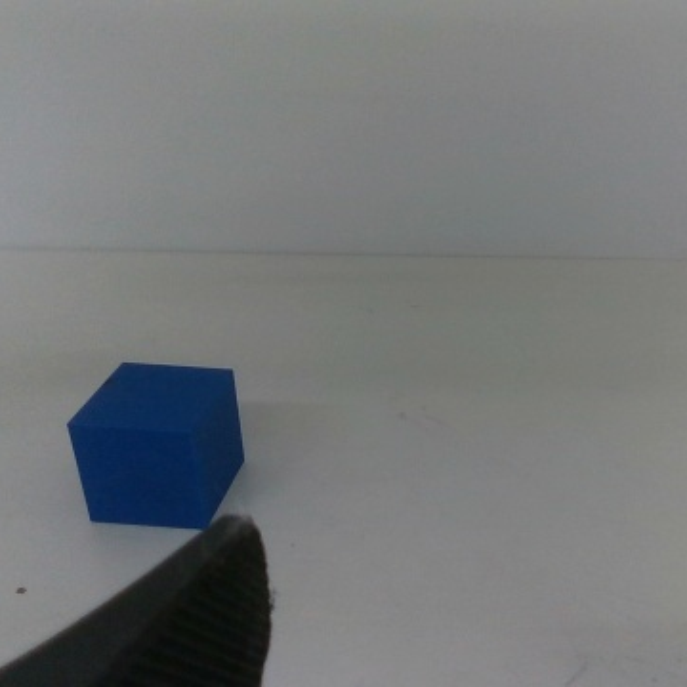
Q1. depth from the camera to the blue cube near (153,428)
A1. 34.9 cm

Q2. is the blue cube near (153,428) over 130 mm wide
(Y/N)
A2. N

